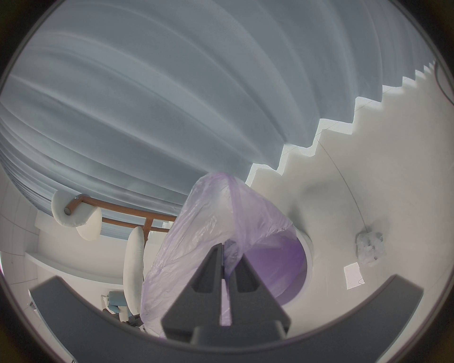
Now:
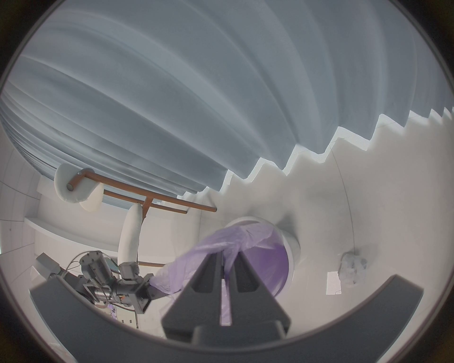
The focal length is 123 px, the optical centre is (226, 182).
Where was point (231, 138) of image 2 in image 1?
[223, 148]
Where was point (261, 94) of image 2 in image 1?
[243, 101]
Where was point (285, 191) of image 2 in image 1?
[284, 190]
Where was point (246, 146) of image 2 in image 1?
[238, 154]
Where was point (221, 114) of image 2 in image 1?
[209, 125]
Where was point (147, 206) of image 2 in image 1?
[148, 228]
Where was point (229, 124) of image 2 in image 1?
[218, 135]
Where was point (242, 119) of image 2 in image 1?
[230, 125]
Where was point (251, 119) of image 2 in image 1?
[238, 124]
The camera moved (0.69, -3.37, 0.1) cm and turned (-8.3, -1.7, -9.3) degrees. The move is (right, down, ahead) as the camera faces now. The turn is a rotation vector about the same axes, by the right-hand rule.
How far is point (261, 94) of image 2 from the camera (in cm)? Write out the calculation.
Same point in image 1: (243, 101)
Lens distortion: too large to triangulate
Depth by eye ≈ 28.0 cm
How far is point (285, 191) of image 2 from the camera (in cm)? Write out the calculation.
Same point in image 1: (284, 190)
Lens distortion: small
Corrected for the turn = (284, 190) rotated by (8.3, 1.7, 9.3) degrees = (288, 182)
Disparity in y = 182 − 191 = -9 px, too small to triangulate
Depth by eye ≈ 48.1 cm
